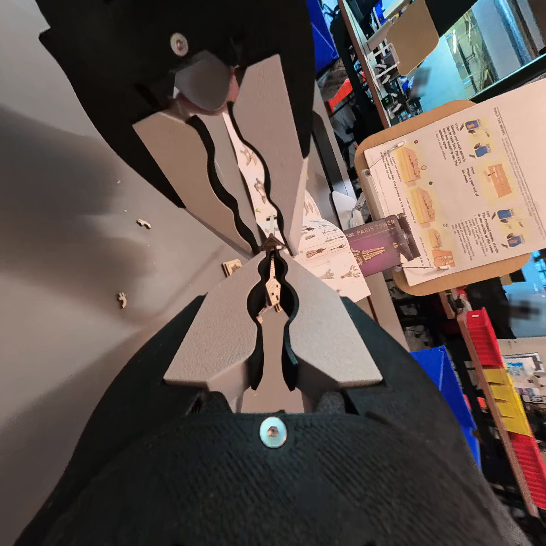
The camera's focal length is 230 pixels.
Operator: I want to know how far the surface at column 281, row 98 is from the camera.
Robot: 9.7 cm.
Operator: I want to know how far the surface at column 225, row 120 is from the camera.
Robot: 34.3 cm.
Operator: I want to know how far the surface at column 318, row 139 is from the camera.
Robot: 60.2 cm.
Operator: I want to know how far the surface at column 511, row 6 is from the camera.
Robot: 448.2 cm.
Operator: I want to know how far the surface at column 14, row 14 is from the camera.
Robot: 18.4 cm.
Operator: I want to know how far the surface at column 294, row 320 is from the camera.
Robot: 8.3 cm.
